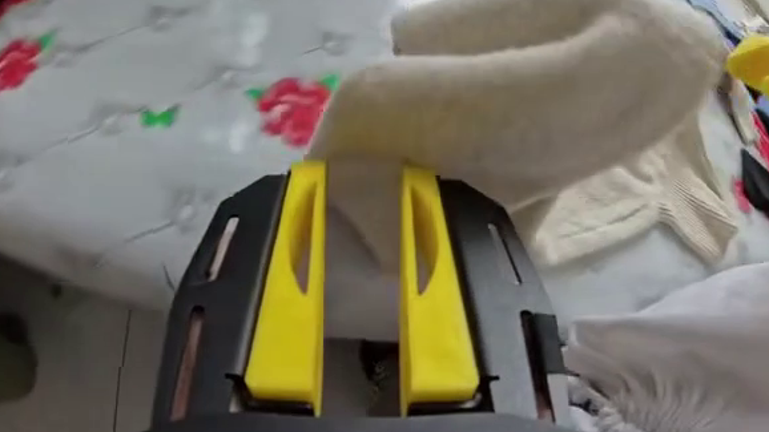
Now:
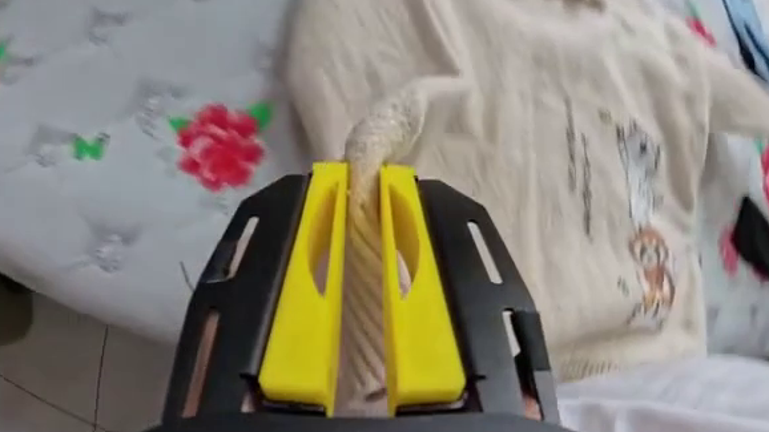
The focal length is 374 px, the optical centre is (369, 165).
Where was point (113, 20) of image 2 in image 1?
[172, 12]
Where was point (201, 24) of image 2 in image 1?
[259, 15]
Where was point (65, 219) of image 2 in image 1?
[127, 183]
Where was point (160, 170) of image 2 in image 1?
[232, 132]
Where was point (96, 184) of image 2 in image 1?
[163, 147]
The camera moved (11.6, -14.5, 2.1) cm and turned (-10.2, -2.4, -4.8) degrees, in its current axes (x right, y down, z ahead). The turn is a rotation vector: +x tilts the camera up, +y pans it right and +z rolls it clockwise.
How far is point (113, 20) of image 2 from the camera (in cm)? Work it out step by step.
Same point in image 1: (172, 12)
Lens distortion: too large to triangulate
Estimated depth ≈ 46.9 cm
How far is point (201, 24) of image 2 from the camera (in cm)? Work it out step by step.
Same point in image 1: (259, 15)
Lens distortion: too large to triangulate
Estimated depth ≈ 49.7 cm
